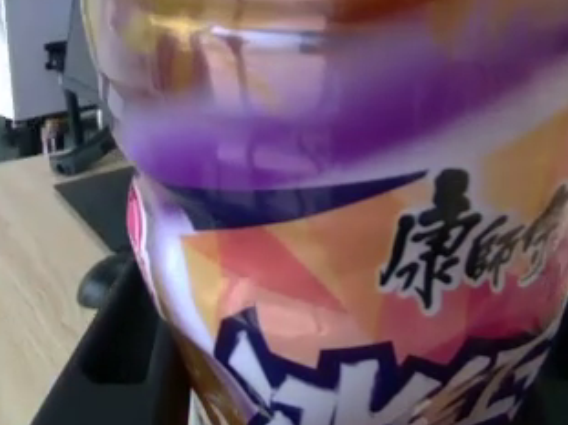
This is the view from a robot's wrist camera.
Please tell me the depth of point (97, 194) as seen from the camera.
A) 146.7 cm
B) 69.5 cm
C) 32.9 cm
B
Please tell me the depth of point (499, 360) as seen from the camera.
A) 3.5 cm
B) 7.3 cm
B
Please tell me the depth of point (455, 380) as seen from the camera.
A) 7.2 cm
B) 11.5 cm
A
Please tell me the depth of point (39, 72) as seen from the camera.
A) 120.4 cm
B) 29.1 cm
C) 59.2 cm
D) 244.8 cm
A
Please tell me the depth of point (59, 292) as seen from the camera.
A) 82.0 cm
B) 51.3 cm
B
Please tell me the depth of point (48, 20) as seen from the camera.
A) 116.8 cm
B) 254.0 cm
A
